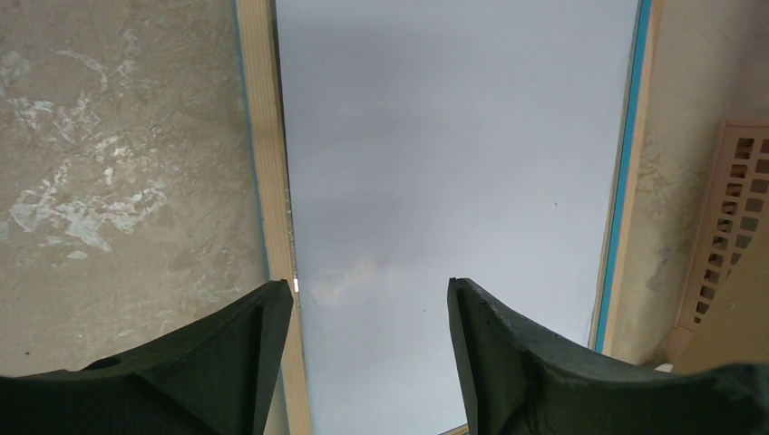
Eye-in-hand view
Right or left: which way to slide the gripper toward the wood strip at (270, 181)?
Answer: left
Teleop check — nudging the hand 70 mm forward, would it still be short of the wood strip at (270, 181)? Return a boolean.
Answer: true
